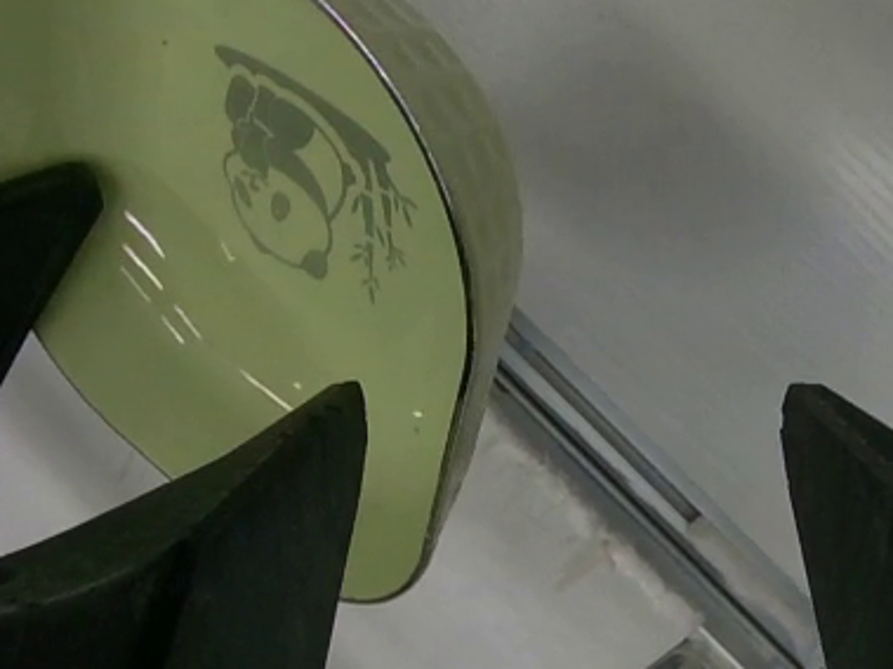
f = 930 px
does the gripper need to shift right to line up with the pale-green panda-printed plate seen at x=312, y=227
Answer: No
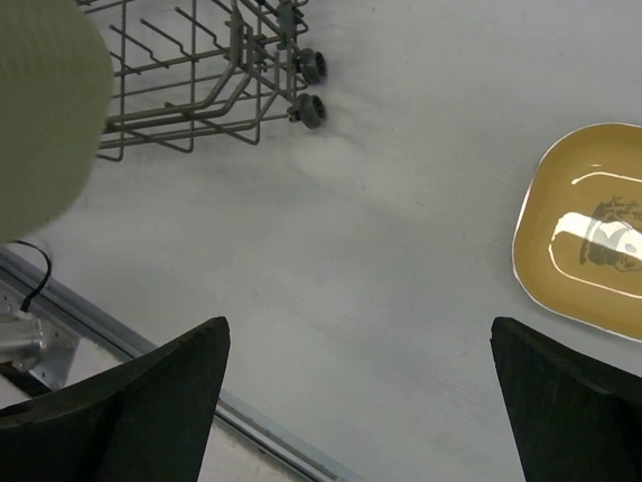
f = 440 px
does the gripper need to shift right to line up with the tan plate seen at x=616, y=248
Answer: Yes
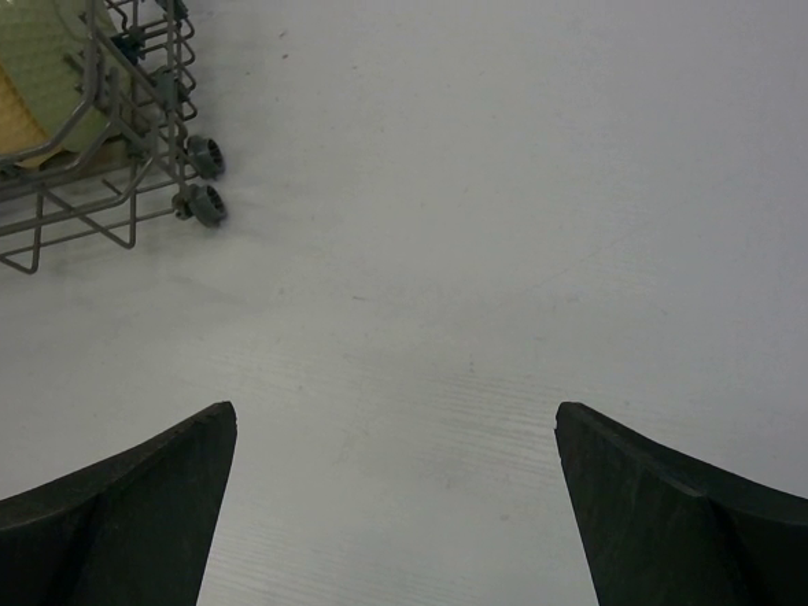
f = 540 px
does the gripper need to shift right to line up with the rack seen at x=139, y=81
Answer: No
